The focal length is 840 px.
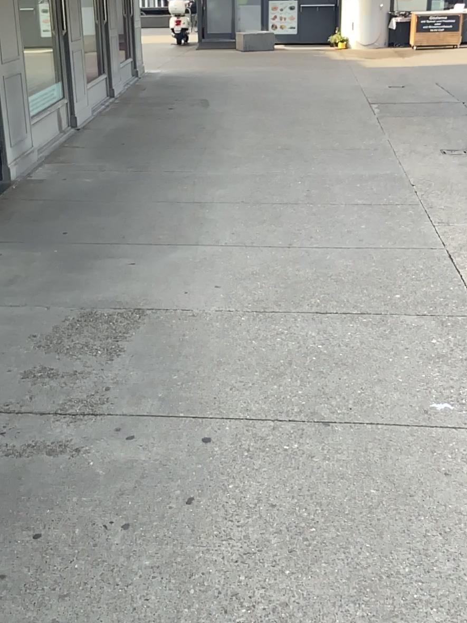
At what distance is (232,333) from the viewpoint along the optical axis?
4.02 m

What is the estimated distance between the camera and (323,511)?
2.68 metres

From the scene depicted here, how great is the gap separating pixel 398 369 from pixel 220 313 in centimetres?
100

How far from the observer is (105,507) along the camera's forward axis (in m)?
2.69

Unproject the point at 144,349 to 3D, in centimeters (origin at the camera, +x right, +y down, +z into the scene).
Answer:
(-40, 17, 386)

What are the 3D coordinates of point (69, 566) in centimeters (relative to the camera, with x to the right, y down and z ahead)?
(-46, 72, 241)

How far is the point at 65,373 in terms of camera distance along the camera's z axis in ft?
11.9

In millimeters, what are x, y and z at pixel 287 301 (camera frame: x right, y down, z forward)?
(279, -51, 4359)

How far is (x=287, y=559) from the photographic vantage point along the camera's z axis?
2452 millimetres

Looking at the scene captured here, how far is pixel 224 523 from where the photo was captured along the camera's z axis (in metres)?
2.61

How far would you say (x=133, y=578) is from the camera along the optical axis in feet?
7.74

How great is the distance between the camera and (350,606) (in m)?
2.26

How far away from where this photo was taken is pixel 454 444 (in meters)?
3.06
